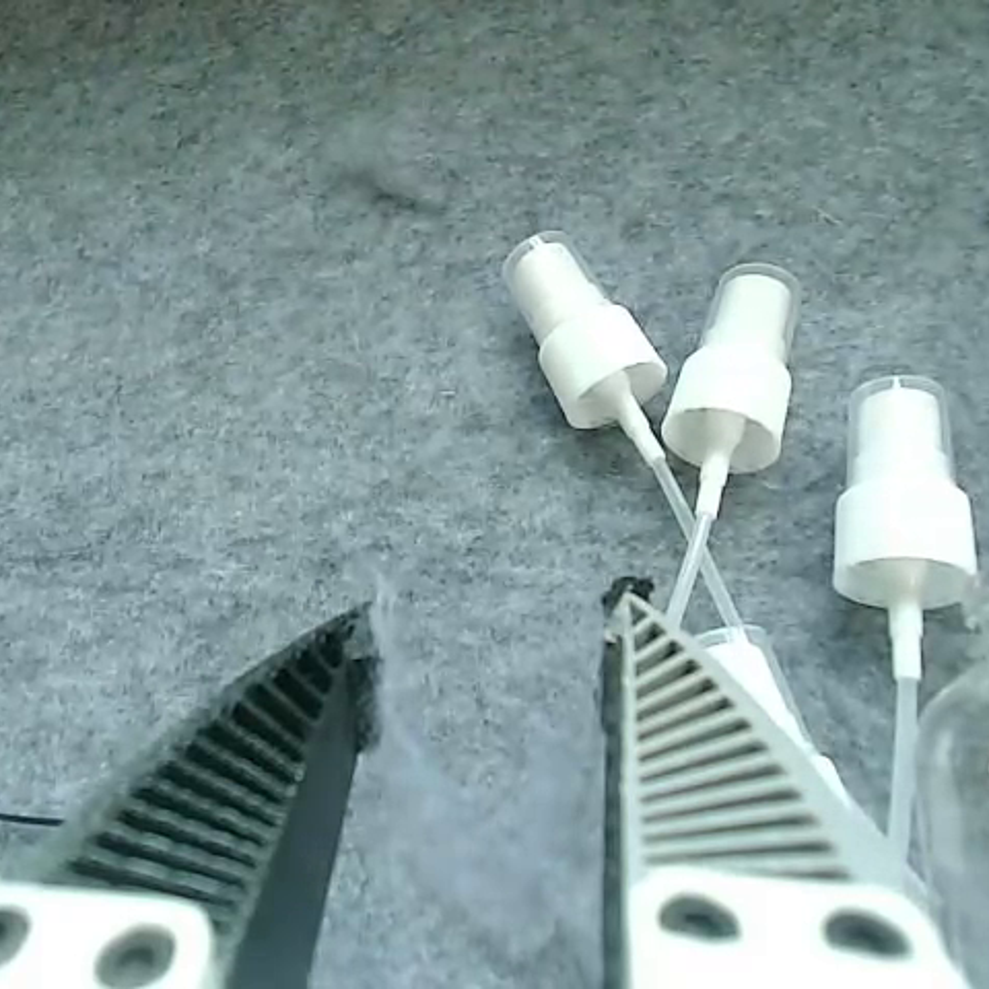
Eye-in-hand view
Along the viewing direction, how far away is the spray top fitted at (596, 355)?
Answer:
I'd estimate 190 mm.
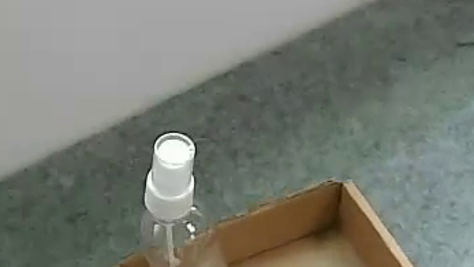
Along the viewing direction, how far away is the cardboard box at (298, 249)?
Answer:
I'd estimate 396 mm.
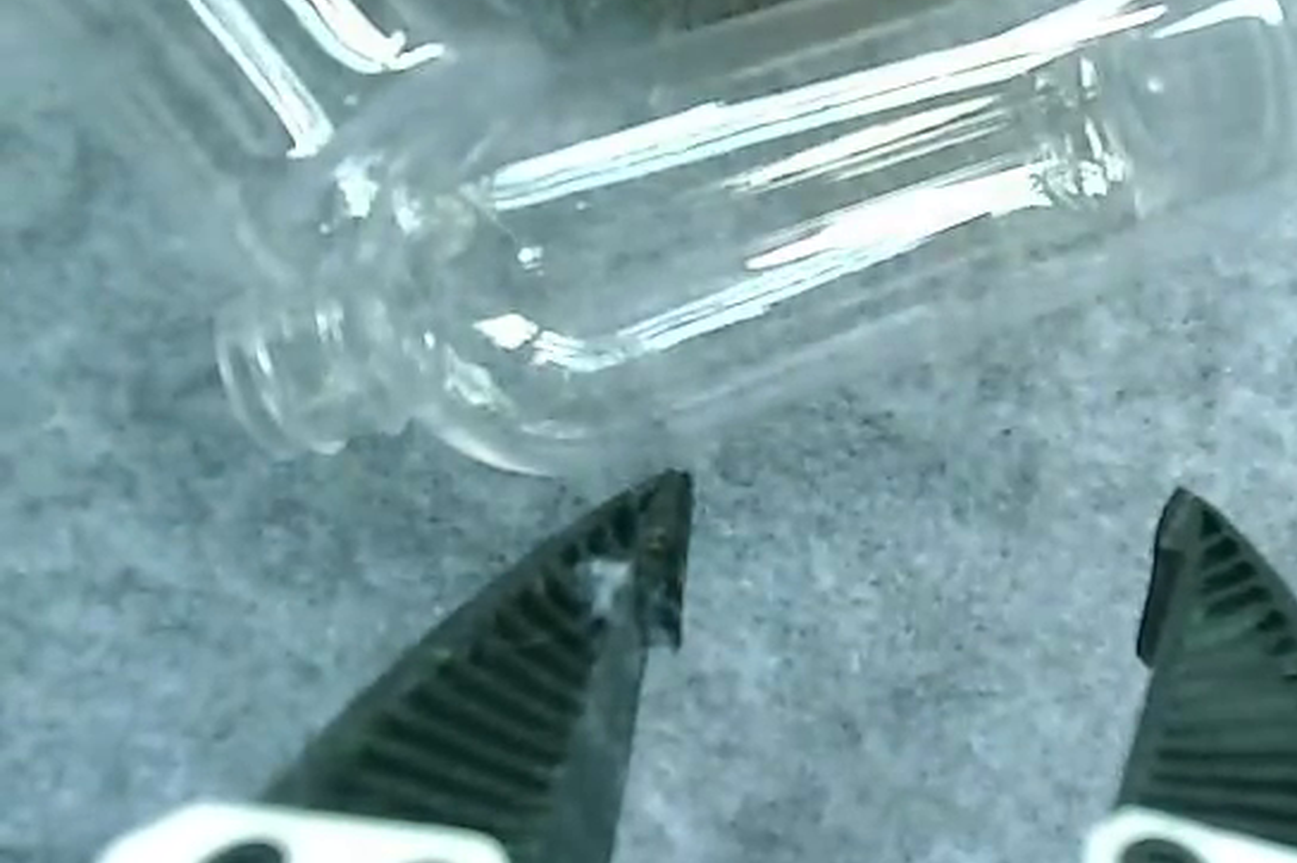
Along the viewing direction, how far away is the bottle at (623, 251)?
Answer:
I'd estimate 135 mm.
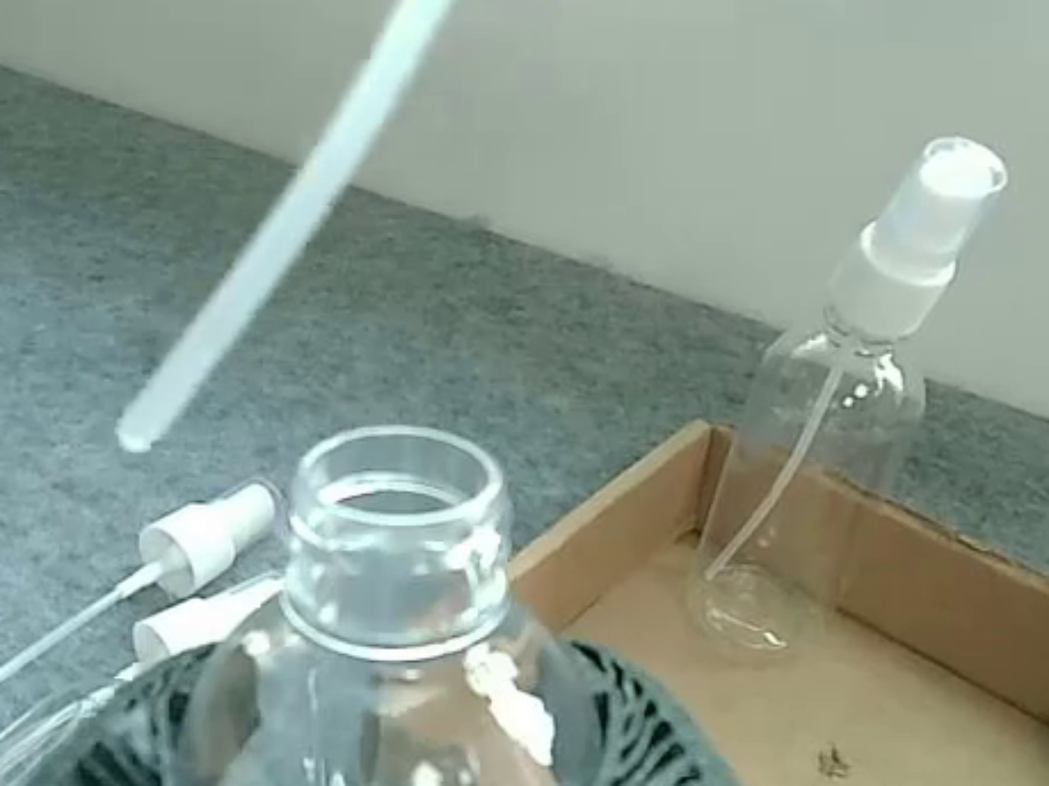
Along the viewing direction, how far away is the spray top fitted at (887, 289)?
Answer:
I'd estimate 229 mm.
